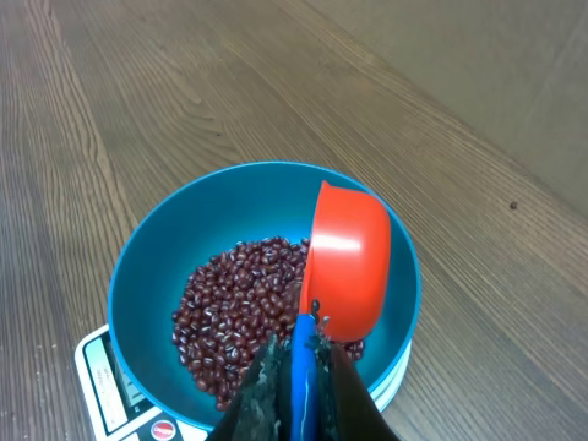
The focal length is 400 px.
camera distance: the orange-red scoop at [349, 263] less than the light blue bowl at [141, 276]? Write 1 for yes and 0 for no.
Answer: 1
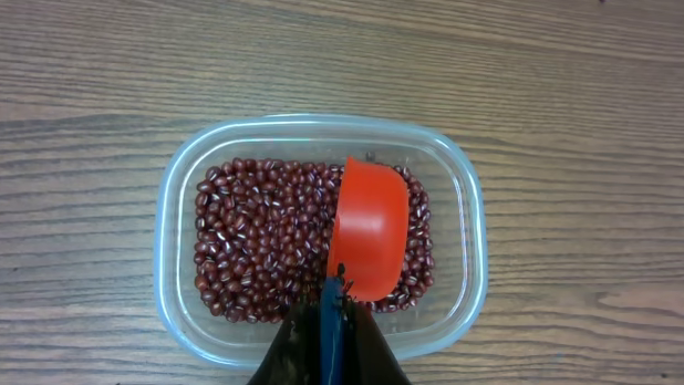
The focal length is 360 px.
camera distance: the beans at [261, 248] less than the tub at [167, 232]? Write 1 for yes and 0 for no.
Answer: 0
